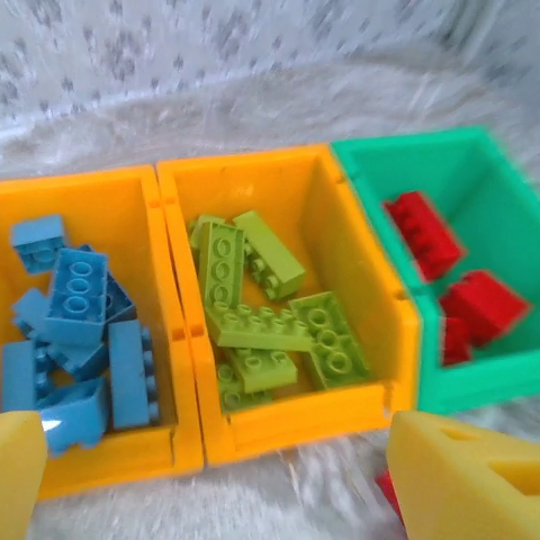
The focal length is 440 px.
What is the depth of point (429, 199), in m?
0.348
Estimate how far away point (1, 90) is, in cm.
41.0
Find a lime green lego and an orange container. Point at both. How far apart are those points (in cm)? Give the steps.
Lime green lego: at (277, 270), depth ≈ 29.7 cm
Orange container: at (297, 188), depth ≈ 31.4 cm
Gap across the image ≈ 6.1 cm
Depth gap = 31.4 − 29.7 = 1.7 cm
Distance = √(gap across the image² + depth gap²) = √(6.1² + 1.7²) = 6.3 cm
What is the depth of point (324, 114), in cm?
44.7
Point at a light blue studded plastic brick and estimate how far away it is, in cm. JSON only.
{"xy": [134, 404], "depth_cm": 24.4}
